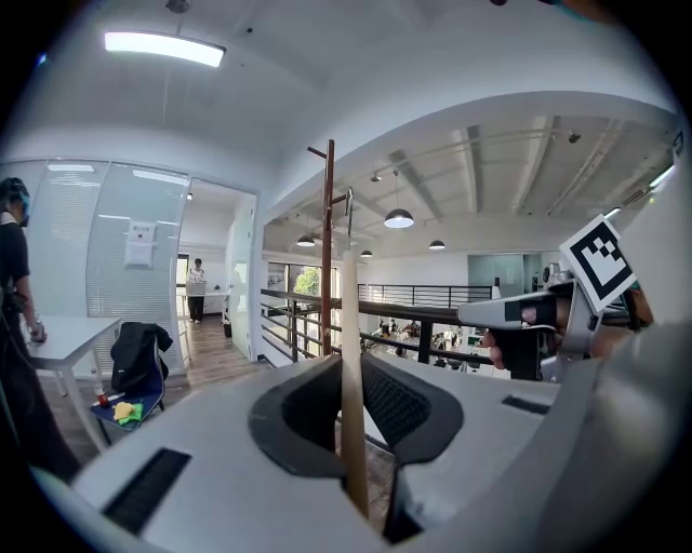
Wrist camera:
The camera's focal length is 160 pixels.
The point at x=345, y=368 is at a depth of 0.10 m.
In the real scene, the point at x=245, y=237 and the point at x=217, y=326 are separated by 2.61 m, point to point.
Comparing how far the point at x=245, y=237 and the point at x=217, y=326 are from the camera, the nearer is the point at x=245, y=237.
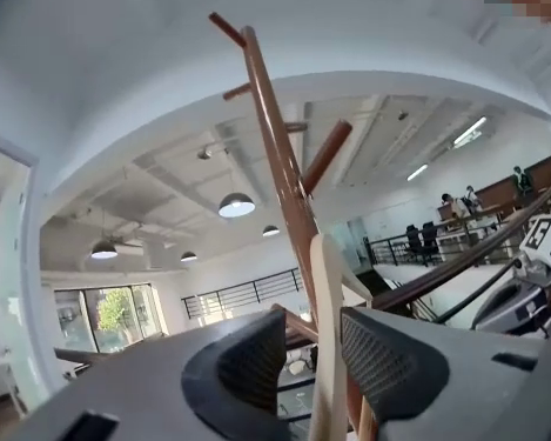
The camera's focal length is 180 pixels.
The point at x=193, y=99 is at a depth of 0.84 m.
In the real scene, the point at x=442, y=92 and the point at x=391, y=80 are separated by 0.58 m, point to point.
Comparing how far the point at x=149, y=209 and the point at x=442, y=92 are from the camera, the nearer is the point at x=442, y=92.
